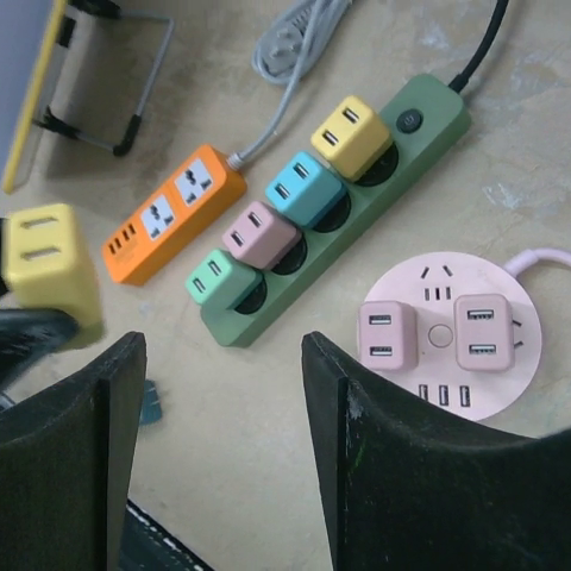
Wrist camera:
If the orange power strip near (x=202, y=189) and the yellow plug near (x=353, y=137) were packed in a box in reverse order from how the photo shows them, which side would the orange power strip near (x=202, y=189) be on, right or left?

right

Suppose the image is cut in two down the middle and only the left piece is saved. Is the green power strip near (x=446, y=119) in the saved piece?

no

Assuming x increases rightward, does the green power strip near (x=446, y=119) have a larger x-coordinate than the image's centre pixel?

yes

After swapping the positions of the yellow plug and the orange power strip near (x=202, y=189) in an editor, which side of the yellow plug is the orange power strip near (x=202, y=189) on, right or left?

right

